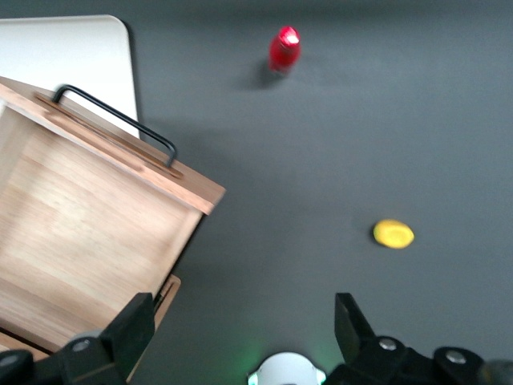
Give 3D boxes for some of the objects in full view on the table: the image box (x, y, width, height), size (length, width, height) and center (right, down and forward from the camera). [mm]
red bottle: [269, 26, 32, 49]; [44, 41, 186]; [44, -234, 537] mm

